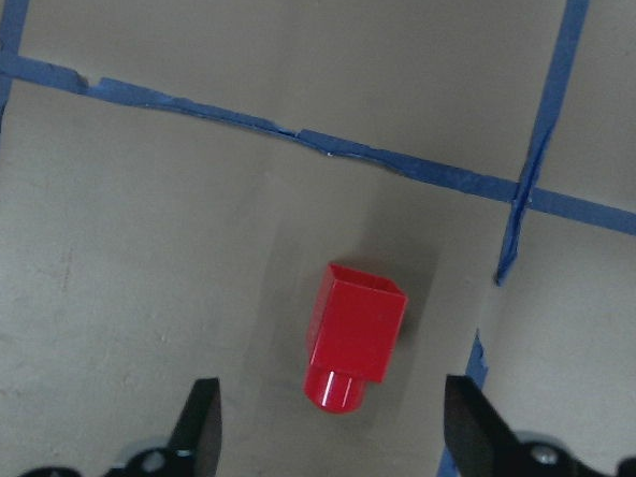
**Is the robot's tool lined up with the red block near <360, 307>, allowing 0.01 meters of error?**
No.

